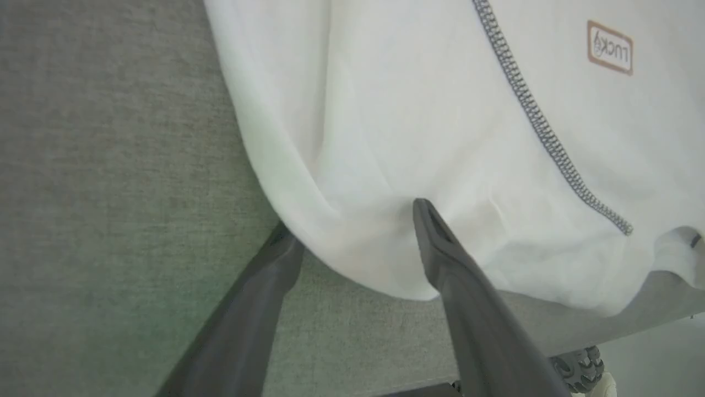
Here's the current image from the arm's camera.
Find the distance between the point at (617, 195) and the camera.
162mm
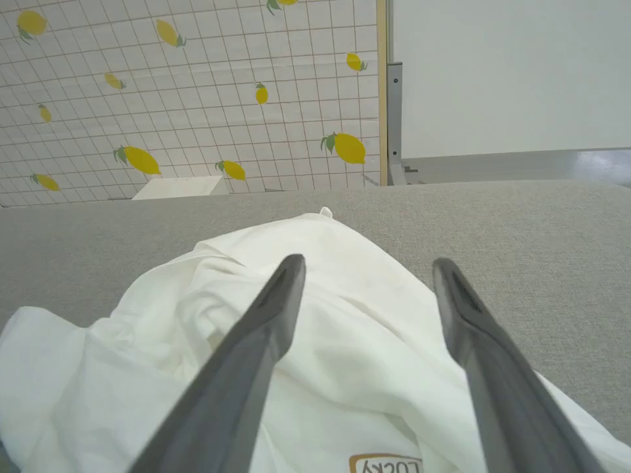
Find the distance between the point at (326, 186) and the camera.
964mm
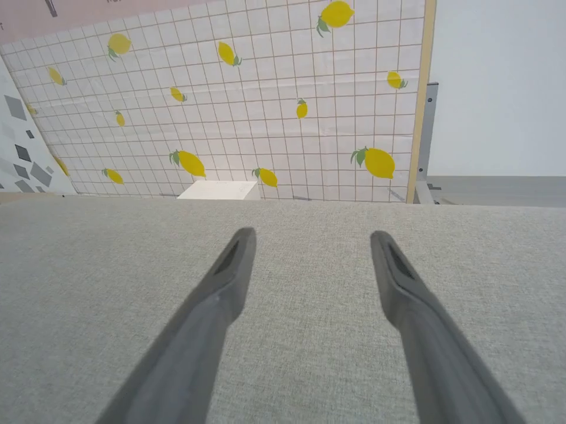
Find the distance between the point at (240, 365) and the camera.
175mm
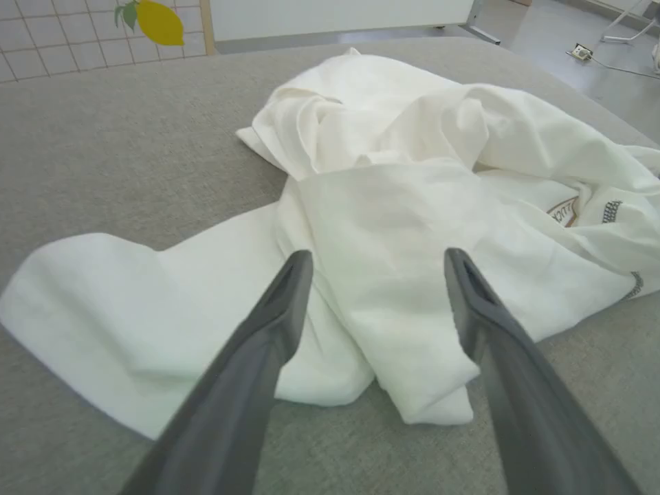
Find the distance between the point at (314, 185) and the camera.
158mm
